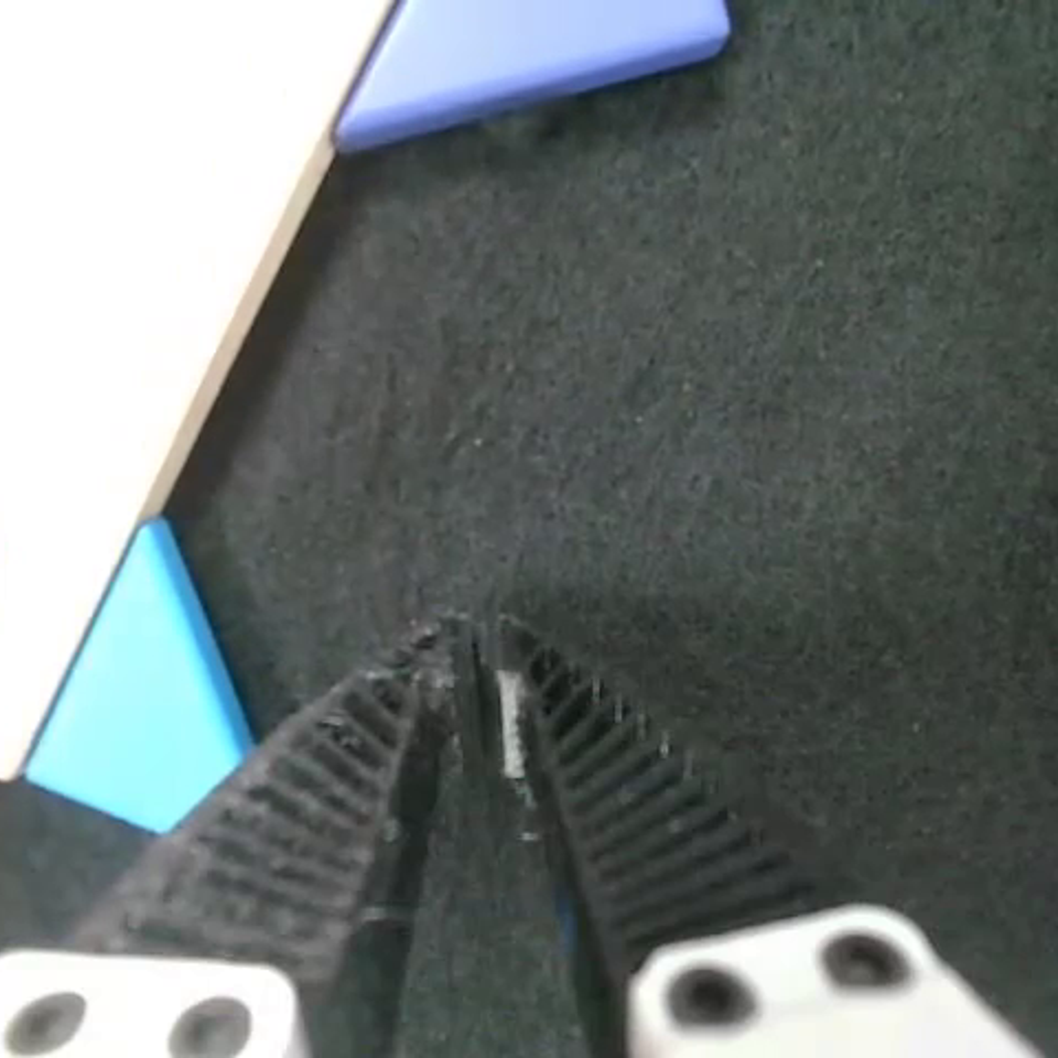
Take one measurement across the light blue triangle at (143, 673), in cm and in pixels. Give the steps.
True size ≈ 2.2 cm
Edge pixels: (82, 644), (247, 723)
Size in pixels = √((247 − 82)² + (723 − 644)²) = 183 px
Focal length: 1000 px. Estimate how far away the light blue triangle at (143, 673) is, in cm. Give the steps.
Depth = focal length × true size ÷ size in pixels = 1000 × 2.2 ÷ 183 = 12.0 cm
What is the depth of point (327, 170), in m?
0.126
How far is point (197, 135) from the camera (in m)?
0.117
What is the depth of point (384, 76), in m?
0.116
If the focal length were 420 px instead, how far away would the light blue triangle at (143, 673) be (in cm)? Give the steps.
Depth = focal length × true size ÷ size in pixels = 420 × 2.2 ÷ 183 = 5.0 cm
